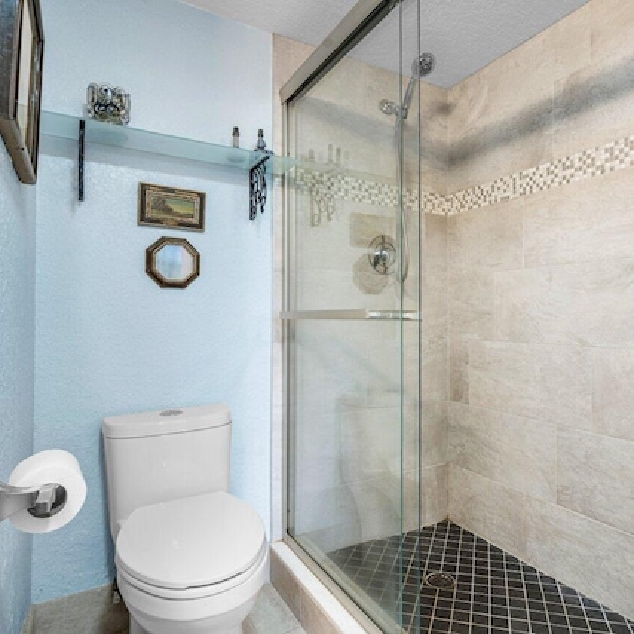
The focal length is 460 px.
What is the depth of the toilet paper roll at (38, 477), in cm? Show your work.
Edge pixels: (47, 449), (47, 533)
Actual size ≈ 13.4 cm
Size in pixels = 533 - 449 = 84 px
Depth = focal length × actual size / size in pixels = 460 × 13.4 / 84 = 73.4 cm
